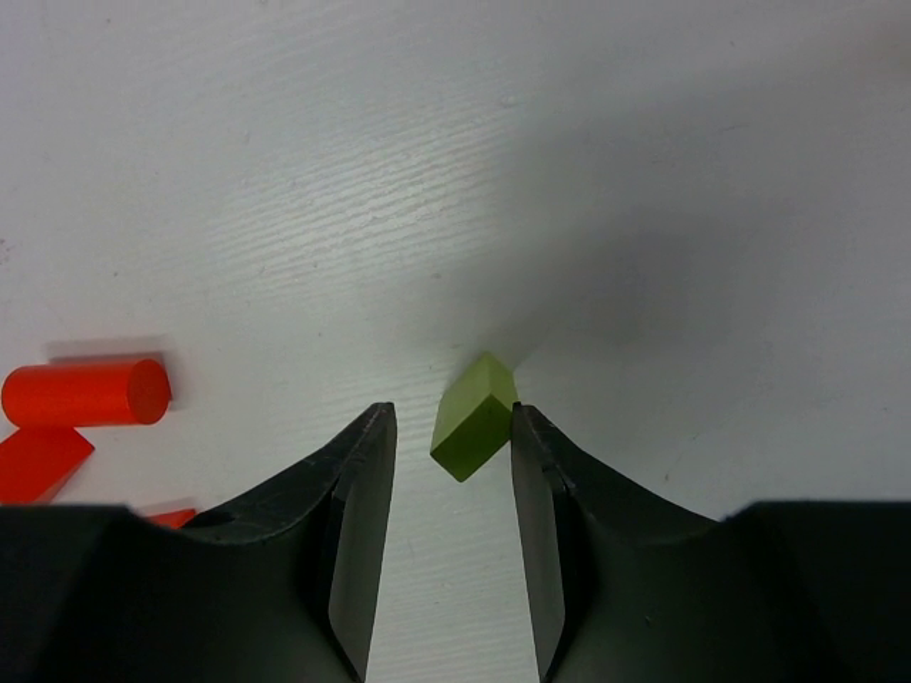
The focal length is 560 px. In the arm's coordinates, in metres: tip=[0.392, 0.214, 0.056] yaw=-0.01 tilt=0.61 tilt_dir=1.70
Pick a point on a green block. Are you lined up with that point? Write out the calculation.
Green block: at (474, 417)
Where the gripper would land if it went straight down: (460, 383)
Offset right in the picture ≈ 0.006 m
Offset up in the picture ≈ -0.003 m
Picture right, in the arm's axes = (cos(yaw), sin(yaw)) = (cos(-0.01), sin(-0.01)) = (1.000, -0.010)
Picture up, in the arm's axes = (-sin(yaw), cos(yaw)) = (0.010, 1.000)
Move = offset right × picture right + offset up × picture up = 0.006 × (1.000, -0.010) + (-0.003) × (0.010, 1.000) = (0.006, -0.003) m
Goal = tip + move = (0.392, 0.214) + (0.006, -0.003) = (0.398, 0.211) m
Length of the move = √(0.006² + (-0.003)²) = 0.007 m
Lined up (within 0.02 m)? 0.007 < 0.02, so yes
